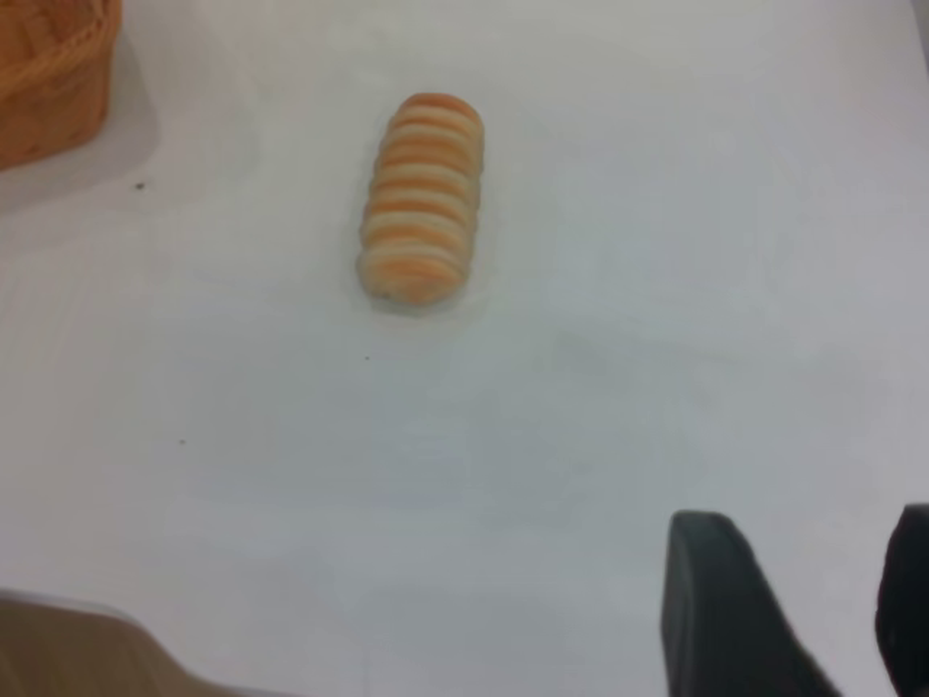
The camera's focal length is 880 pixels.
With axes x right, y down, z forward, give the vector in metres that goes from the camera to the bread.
(-0.019, -0.077, 0.485)
